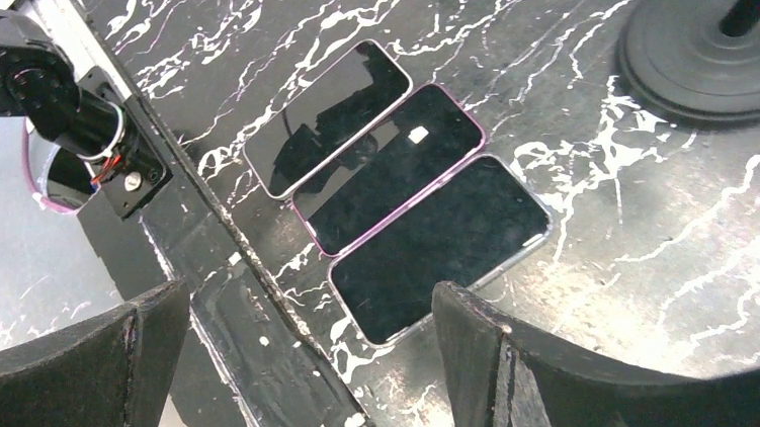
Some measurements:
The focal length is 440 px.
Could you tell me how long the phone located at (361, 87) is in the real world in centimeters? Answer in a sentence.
It's about 14.6 cm long.
